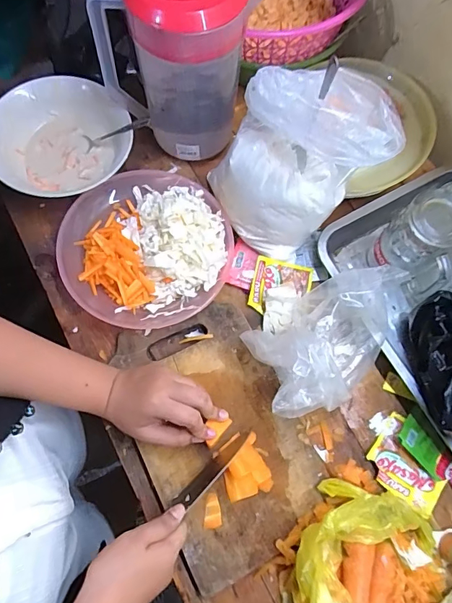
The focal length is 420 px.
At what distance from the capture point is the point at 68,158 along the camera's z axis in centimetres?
58.1

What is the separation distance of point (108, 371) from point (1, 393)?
10.7cm

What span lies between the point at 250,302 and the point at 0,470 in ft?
1.070

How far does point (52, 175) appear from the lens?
573 mm

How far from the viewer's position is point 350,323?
0.445 metres

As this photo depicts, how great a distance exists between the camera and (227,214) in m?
0.548

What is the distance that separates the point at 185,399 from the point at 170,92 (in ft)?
1.272

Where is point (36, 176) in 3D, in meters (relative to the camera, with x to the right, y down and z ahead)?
(-0.258, -0.170, 0.570)

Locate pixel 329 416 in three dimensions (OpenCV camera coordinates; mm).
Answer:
(126, 140, 512)

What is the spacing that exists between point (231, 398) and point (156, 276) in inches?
6.99

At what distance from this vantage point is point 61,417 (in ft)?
1.653

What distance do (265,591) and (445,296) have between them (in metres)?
0.377

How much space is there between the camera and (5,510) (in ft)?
1.062

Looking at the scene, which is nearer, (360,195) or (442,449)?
(442,449)

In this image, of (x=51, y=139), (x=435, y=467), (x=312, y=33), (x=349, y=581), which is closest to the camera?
(x=349, y=581)

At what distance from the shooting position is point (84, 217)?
21.61 inches

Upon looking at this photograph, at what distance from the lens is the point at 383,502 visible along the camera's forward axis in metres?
0.426

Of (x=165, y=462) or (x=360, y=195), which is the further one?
(x=360, y=195)

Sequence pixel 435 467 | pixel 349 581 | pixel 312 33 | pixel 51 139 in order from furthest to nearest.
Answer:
1. pixel 51 139
2. pixel 312 33
3. pixel 435 467
4. pixel 349 581

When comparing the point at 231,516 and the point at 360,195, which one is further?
the point at 360,195

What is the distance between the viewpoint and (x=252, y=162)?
0.478 meters

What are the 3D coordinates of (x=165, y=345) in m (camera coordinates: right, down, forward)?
(-0.076, 0.055, 0.526)

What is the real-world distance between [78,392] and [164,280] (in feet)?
0.582
